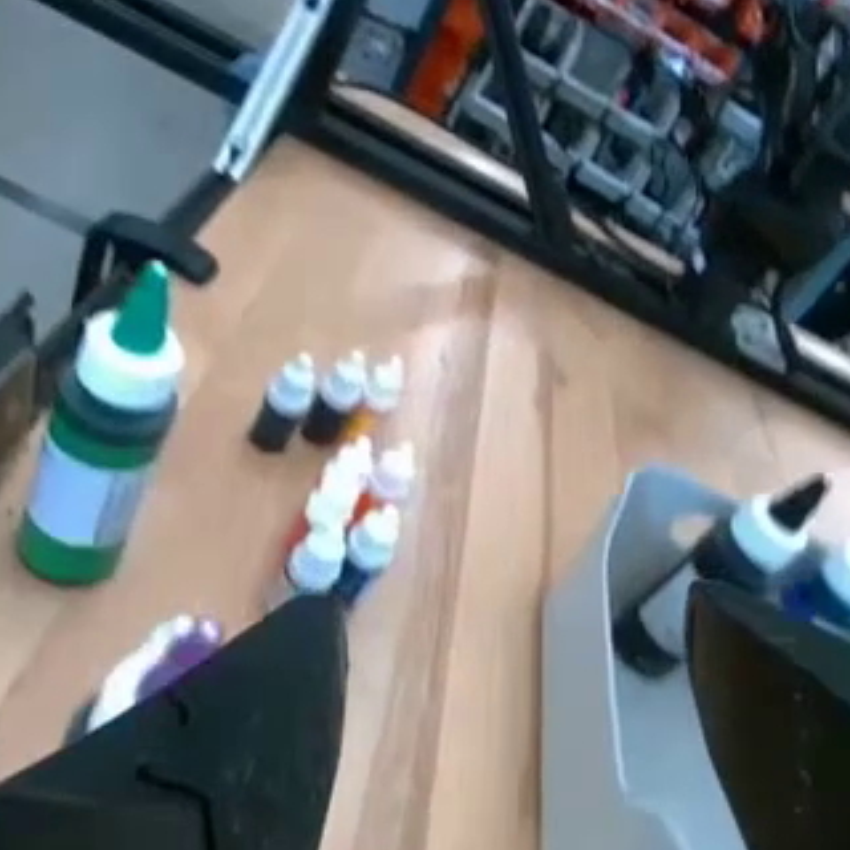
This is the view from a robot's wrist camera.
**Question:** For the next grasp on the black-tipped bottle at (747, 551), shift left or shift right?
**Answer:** Right.

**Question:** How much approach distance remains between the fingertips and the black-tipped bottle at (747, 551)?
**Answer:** About 21.4 cm.

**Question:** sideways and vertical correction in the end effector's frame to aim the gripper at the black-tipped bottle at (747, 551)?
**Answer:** Right: 11.2 cm; down: 9.4 cm.

